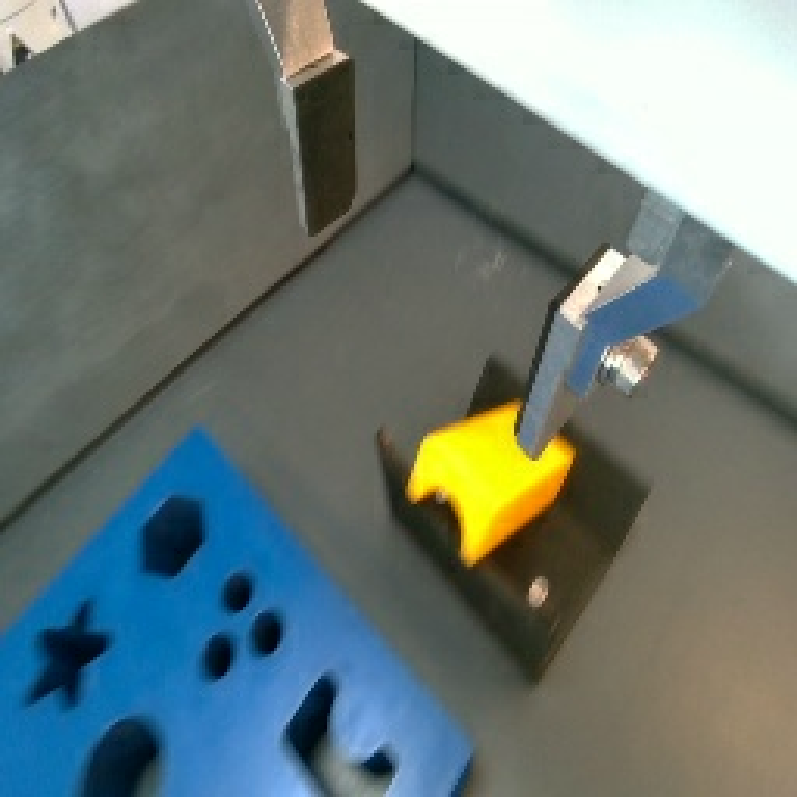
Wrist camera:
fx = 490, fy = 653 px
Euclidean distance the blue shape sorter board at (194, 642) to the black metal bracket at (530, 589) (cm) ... 19.0
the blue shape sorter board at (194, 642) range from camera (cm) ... 25.9
